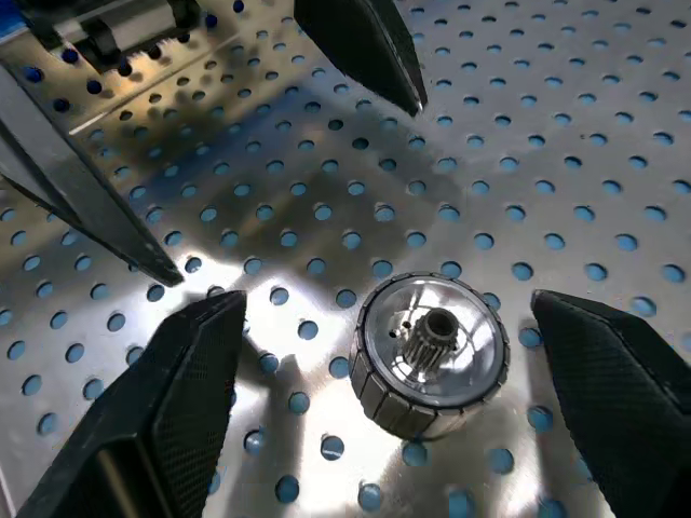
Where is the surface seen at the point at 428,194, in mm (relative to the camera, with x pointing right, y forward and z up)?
(30, 143, 22)

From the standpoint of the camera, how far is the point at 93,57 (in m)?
0.118

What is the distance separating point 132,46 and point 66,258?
0.234 feet

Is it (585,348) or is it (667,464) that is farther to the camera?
(585,348)

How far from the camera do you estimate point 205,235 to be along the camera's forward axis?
0.141 metres

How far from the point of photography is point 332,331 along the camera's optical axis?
12.0 cm

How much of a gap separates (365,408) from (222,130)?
0.120 metres

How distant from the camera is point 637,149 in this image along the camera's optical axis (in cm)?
14.4

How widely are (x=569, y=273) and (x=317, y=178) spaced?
0.282 ft

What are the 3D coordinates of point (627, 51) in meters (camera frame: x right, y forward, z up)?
(0.116, 0.170, 0.084)

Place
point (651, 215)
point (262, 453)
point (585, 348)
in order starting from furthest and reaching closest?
point (651, 215), point (262, 453), point (585, 348)

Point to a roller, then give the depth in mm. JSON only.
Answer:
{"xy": [431, 351], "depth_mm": 90}

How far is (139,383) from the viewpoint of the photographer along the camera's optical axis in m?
0.063

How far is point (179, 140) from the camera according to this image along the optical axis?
0.167m

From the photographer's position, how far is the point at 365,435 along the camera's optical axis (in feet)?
0.345

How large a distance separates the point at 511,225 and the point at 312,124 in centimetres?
8.2

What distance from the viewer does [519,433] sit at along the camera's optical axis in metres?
0.103

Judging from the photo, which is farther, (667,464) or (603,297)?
(603,297)
